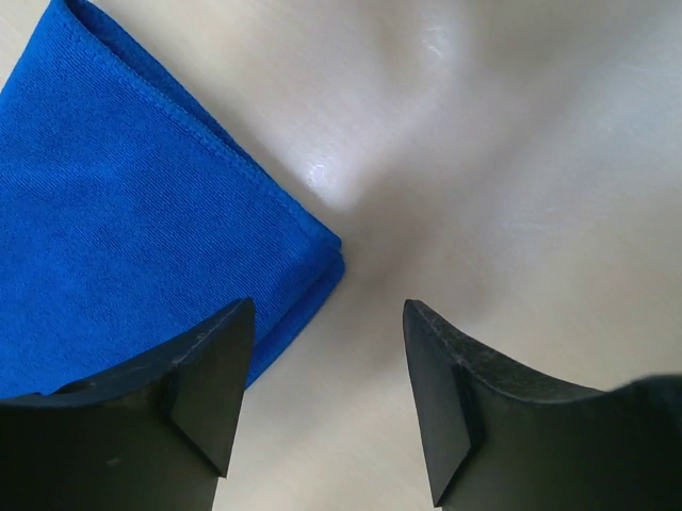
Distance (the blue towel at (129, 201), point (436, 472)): 15.8cm
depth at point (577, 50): 14.6cm
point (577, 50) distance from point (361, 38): 7.7cm
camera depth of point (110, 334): 19.8cm
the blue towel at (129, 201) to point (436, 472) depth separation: 8.1cm
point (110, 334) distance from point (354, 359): 11.7cm
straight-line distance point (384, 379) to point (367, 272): 5.2cm
